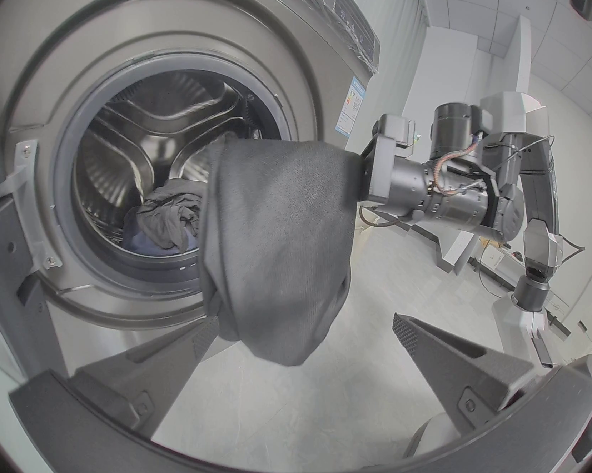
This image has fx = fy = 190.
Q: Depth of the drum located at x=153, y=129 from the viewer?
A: Approx. 0.305 m
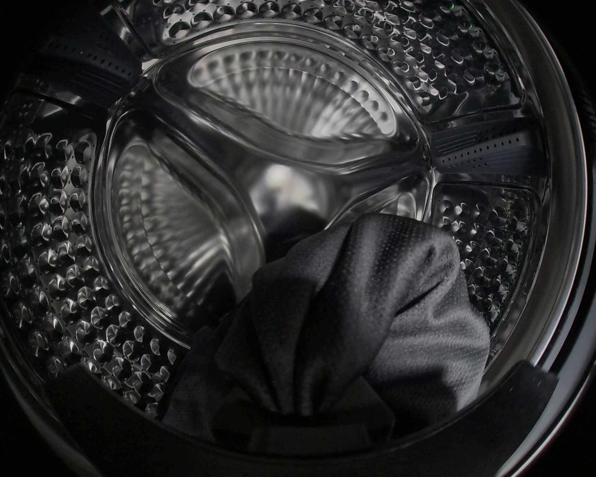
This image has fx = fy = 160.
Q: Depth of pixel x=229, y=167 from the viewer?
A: Approx. 0.139 m
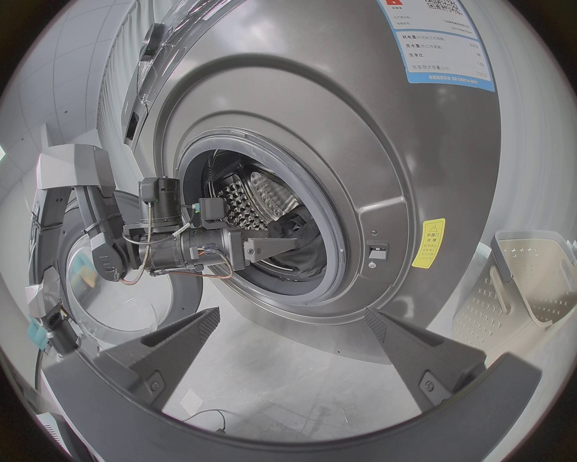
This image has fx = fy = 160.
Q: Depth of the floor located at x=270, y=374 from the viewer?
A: Approx. 0.414 m
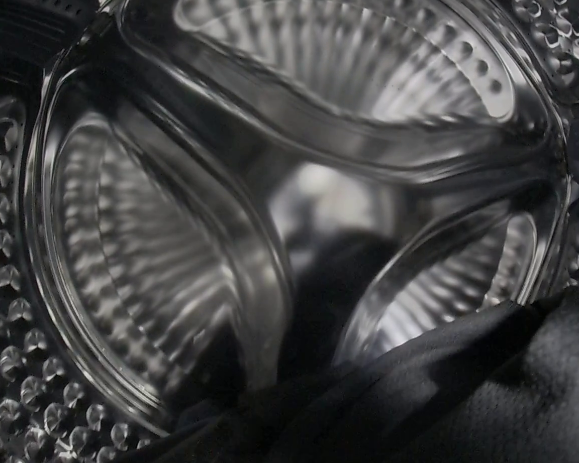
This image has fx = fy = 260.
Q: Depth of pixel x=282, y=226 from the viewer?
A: Approx. 0.162 m
